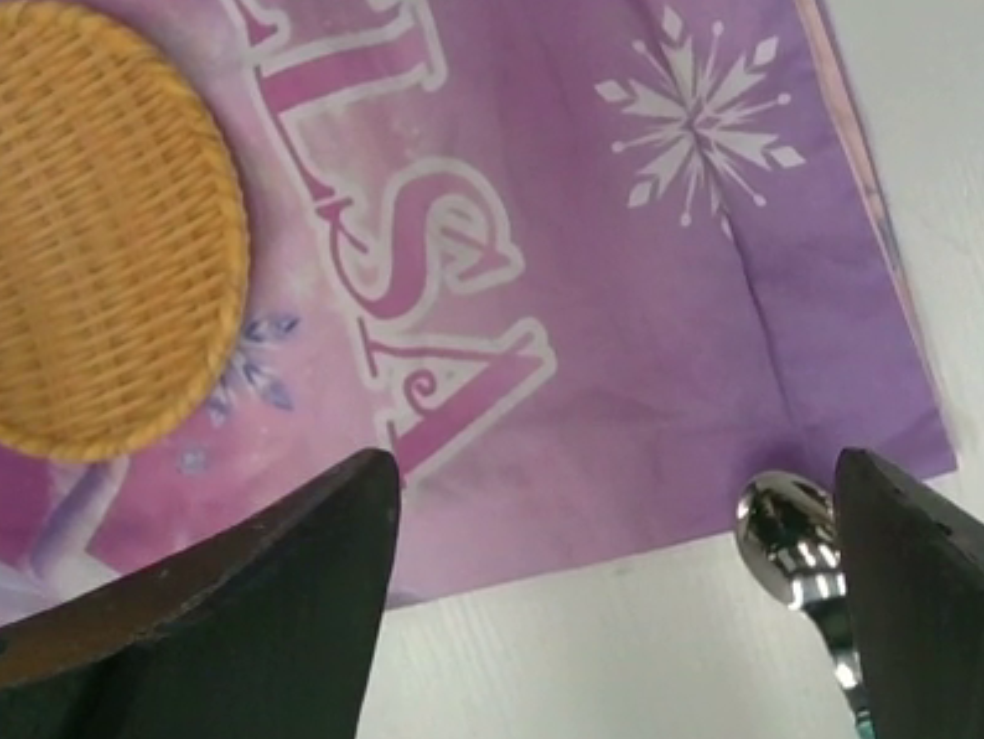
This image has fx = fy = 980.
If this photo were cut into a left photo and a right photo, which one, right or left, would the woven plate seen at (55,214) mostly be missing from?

right

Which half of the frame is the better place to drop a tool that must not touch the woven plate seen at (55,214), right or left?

right

